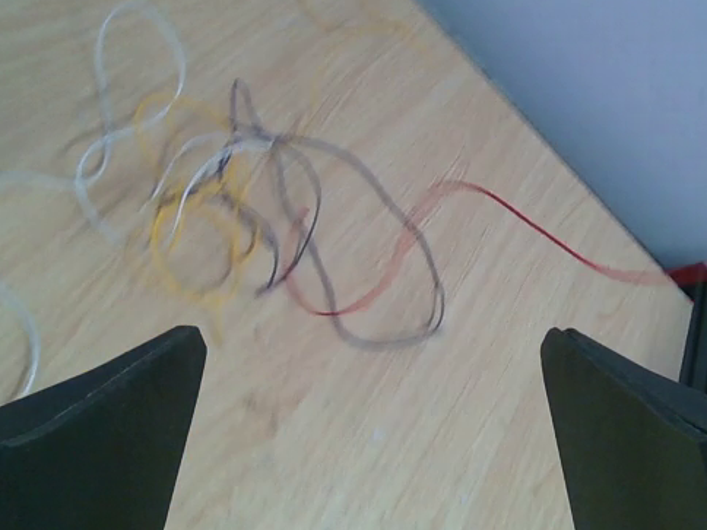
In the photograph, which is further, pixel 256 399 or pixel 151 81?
pixel 151 81

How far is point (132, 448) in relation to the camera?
10.7cm

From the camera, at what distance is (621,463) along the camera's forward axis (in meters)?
0.099

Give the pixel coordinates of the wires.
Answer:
(266, 218)

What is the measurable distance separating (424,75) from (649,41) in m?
0.245

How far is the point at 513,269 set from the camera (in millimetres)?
526

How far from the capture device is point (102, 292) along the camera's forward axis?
33.4 centimetres

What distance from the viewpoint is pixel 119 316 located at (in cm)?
33.4

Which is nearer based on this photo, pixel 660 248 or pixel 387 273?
pixel 387 273

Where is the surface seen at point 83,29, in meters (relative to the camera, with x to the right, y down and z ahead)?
(-0.182, -0.159, 0.392)

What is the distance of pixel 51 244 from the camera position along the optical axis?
32.9 cm

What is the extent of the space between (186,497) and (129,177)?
199 mm

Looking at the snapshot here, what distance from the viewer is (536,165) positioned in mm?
609

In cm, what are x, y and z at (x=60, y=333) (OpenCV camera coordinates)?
(-16.0, 3.8, 31.4)

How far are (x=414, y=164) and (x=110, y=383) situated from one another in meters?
0.435

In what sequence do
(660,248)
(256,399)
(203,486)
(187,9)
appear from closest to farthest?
(203,486), (256,399), (187,9), (660,248)

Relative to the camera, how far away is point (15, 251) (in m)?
0.318

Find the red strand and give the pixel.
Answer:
(514, 210)

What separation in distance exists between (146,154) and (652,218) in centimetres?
61.5
